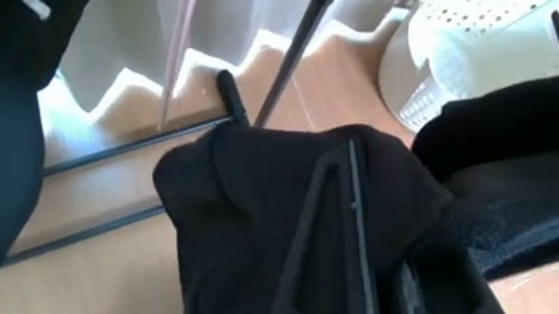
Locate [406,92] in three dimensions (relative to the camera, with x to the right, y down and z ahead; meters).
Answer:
(0.303, -0.155, 1.234)

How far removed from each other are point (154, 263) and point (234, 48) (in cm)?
52.0

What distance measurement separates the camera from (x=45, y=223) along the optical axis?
1.179m

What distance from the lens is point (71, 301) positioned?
45.23 inches

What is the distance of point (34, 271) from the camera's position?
1155 mm

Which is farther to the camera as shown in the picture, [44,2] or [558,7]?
[558,7]

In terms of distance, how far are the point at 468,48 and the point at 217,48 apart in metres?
0.692

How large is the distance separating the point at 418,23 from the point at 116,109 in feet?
2.365

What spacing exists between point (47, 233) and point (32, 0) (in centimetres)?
82.5

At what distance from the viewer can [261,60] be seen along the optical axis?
1.361 meters

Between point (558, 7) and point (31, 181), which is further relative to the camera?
point (558, 7)

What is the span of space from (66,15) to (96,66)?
0.515m

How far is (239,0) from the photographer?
1.008m

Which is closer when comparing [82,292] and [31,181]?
[31,181]

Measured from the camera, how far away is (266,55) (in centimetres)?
136.7

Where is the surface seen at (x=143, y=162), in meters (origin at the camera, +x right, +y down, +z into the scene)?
(-0.313, 0.014, 1.245)

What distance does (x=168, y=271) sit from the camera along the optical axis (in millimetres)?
1193

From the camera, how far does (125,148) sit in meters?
1.237

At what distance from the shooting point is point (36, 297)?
44.95 inches

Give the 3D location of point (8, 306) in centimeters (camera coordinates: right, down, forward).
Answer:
(-56.5, 31.6, 113.0)

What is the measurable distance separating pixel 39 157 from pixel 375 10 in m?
0.937
